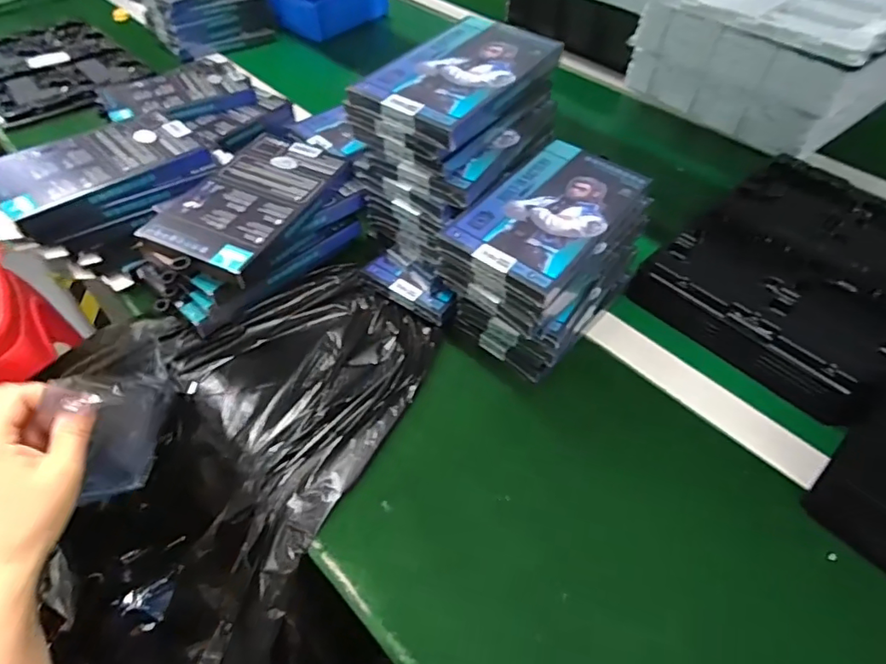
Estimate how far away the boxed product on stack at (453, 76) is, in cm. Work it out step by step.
Edge pixels: (362, 141), (539, 35)
Actual span ≈ 16.7 cm
Apparent span = √((539 − 362)² + (141 − 35)²) = 206 px
Focal length ≈ 530 px
Depth = focal length × actual span ÷ apparent span = 530 × 16.7 ÷ 206 = 43.0 cm
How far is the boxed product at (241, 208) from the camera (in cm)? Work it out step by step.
Edge pixels: (135, 234), (348, 163)
Actual span ≈ 19.2 cm
Apparent span = √((348 − 135)² + (234 − 163)²) = 225 px
Depth = focal length × actual span ÷ apparent span = 530 × 19.2 ÷ 225 = 45.2 cm
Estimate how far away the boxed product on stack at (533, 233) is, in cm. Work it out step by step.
Edge pixels: (460, 295), (599, 157)
Actual span ≈ 15.5 cm
Apparent span = √((599 − 460)² + (295 − 157)²) = 196 px
Depth = focal length × actual span ÷ apparent span = 530 × 15.5 ÷ 196 = 41.9 cm
